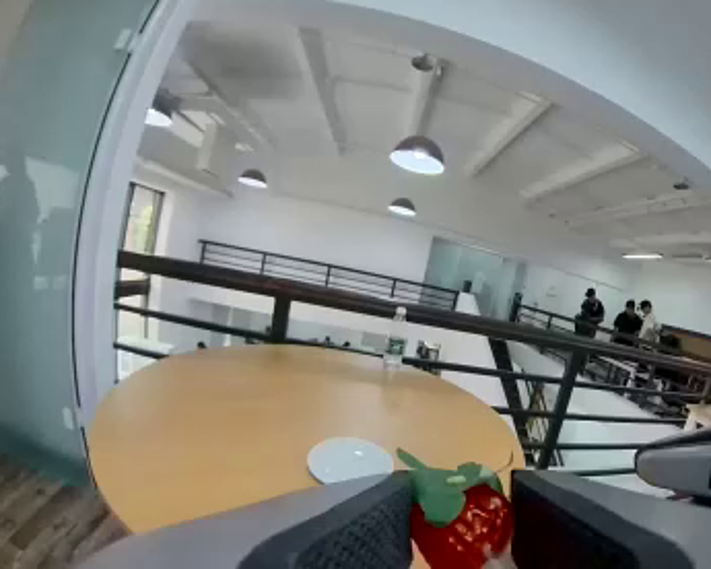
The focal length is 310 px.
Camera-wise, pixel (268, 345) or pixel (396, 293), which is closer?
pixel (268, 345)
Out of pixel (666, 126) and pixel (413, 518), which is closer in?
pixel (413, 518)
Taking pixel (324, 464) as the reference, how far behind it is pixel (211, 396) in depth in inches? Just the number.
8.2
please estimate depth for pixel (442, 209)
Use inches. Just the number.
261.8
